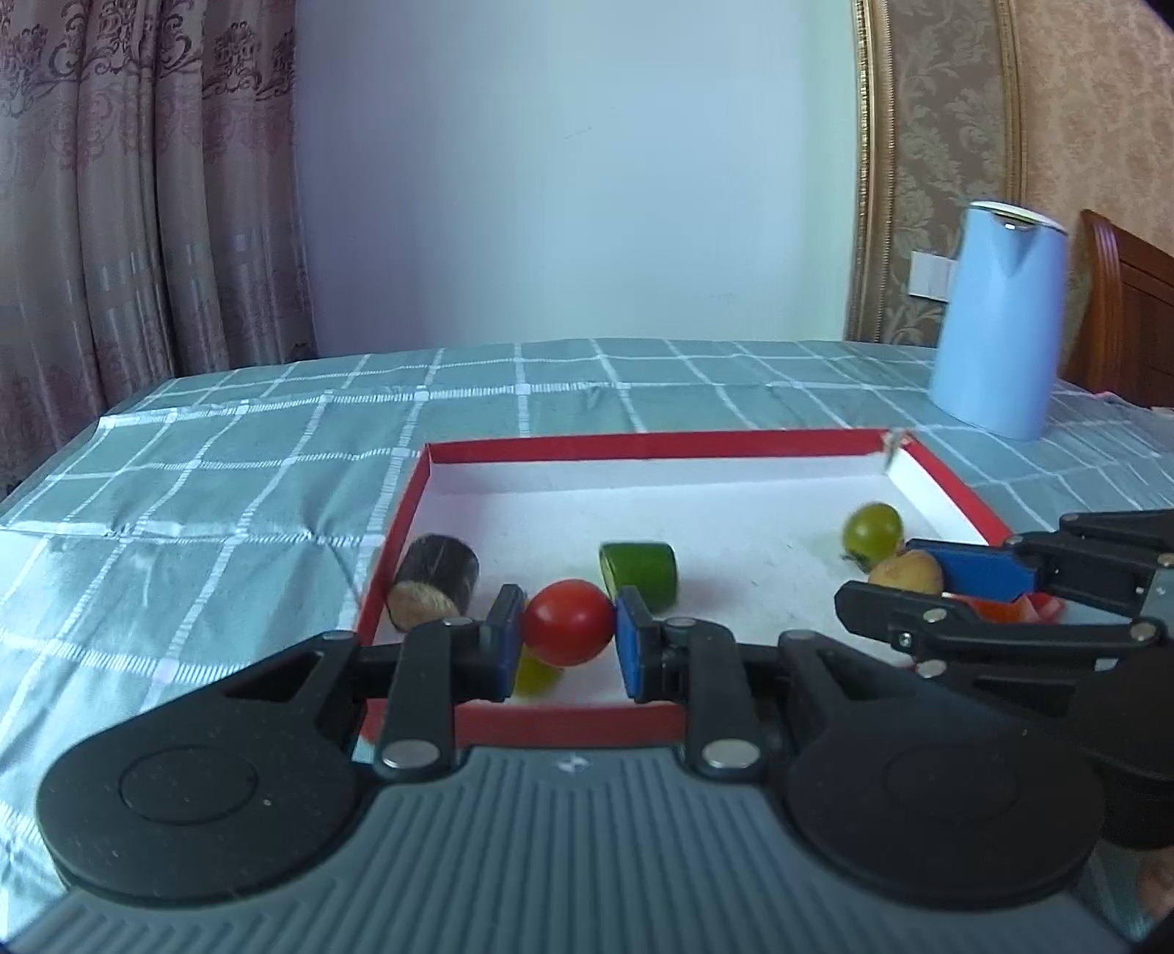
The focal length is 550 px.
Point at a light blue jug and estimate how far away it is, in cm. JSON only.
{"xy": [996, 359], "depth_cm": 41.0}
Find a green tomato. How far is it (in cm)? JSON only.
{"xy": [874, 531], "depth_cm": 24.8}
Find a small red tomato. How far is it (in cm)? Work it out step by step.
Position in the image: (569, 621)
Endpoints: (535, 656), (600, 590)
Apparent span = √((600 - 535)² + (656 - 590)²) = 93 px
Physical span ≈ 2.5 cm
Depth = focal length · physical span / apparent span = 550 · 2.5 / 93 = 14.8 cm
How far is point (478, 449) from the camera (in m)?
0.320
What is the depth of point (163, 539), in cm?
27.5
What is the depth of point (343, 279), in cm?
115.8
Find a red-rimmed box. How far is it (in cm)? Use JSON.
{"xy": [772, 498], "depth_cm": 31.9}
